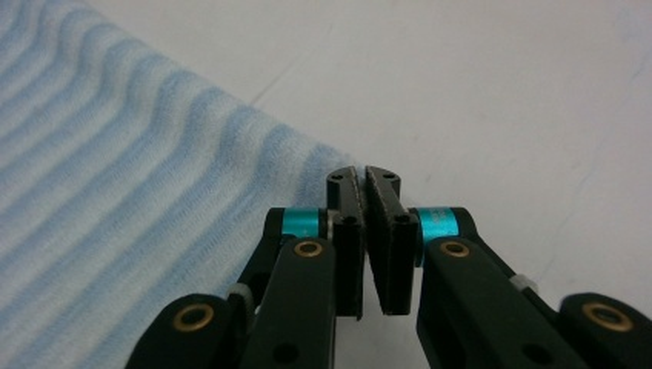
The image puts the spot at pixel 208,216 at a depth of 13 centimeters.
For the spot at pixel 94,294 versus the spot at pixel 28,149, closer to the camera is the spot at pixel 94,294.
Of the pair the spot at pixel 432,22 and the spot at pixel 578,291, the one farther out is the spot at pixel 432,22.
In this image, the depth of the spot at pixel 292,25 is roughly 18 centimeters.
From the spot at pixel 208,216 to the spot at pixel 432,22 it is 14 centimeters.
